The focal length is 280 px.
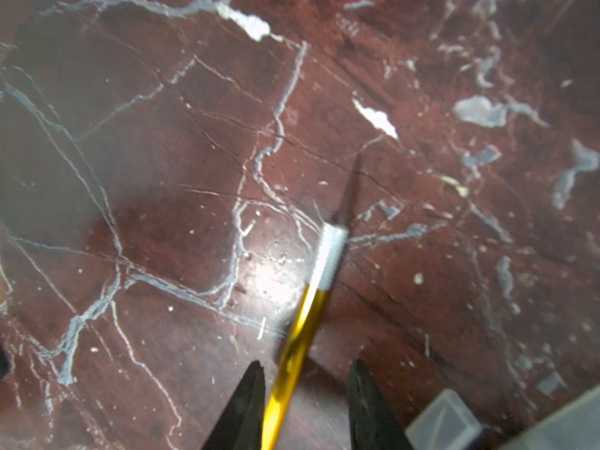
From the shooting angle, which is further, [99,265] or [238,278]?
[99,265]

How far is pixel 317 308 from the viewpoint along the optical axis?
0.324 ft

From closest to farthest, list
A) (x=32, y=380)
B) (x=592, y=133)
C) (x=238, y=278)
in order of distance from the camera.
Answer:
(x=592, y=133), (x=238, y=278), (x=32, y=380)

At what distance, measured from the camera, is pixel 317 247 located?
96mm

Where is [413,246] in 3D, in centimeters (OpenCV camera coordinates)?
(3.5, 0.6, 8.6)

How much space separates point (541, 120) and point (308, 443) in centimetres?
12.4

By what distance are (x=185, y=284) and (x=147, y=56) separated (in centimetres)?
8.3

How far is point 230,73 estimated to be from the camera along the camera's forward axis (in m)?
0.096

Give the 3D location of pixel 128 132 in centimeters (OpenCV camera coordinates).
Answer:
(-6.8, -3.5, 11.3)

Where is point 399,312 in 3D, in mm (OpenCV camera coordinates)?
(32, 26, 91)

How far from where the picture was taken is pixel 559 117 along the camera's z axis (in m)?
0.070

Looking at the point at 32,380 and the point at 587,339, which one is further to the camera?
the point at 32,380

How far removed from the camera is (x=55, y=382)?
5.94 inches

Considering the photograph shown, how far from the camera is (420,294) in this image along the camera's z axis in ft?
0.287

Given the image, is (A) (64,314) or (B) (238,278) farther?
(A) (64,314)

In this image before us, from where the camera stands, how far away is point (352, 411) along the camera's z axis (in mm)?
89

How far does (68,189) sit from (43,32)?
62 millimetres

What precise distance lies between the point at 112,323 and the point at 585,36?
0.621 feet

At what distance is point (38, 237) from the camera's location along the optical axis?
0.452 ft

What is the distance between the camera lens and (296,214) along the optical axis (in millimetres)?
96

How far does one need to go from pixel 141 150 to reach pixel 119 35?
41mm

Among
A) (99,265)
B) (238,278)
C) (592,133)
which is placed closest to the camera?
(592,133)

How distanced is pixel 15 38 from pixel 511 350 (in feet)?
0.731
